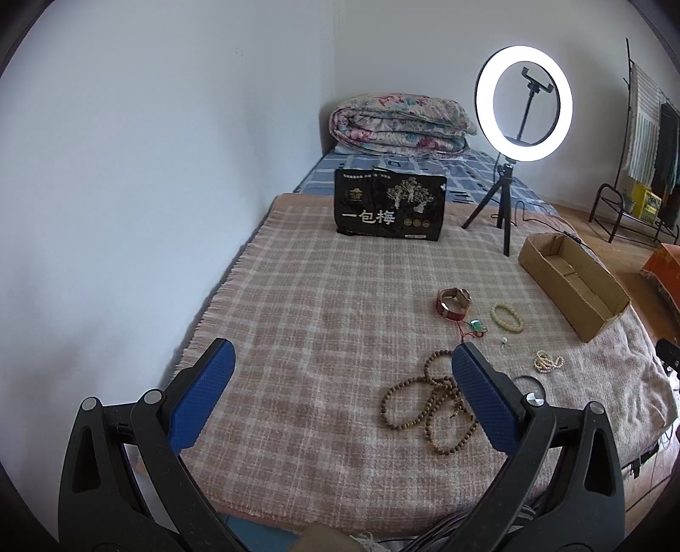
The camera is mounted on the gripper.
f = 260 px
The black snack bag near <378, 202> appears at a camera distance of 53.3cm.
